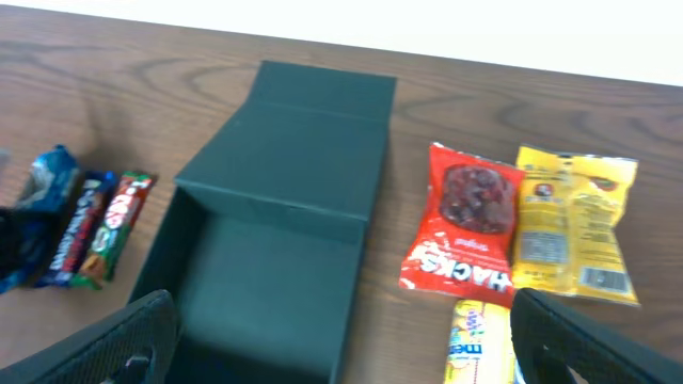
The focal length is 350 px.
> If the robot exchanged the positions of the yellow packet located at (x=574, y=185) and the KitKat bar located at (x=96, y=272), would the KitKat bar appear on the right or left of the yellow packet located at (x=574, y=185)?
Right.
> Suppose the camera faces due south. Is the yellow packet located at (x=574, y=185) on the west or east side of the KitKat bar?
West.
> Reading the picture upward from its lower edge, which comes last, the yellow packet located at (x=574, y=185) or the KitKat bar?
The yellow packet.
